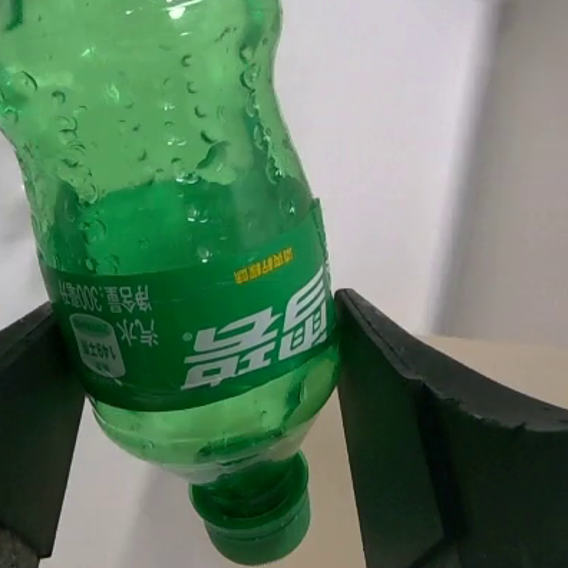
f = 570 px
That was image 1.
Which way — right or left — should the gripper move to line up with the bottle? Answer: left
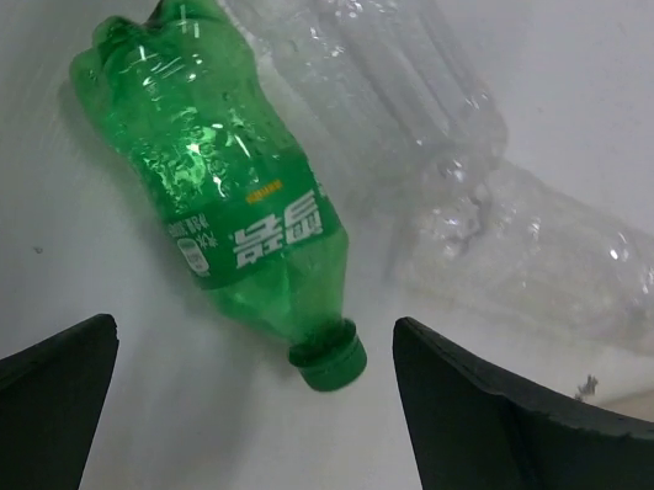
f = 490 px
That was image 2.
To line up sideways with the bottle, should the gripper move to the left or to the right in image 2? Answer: left
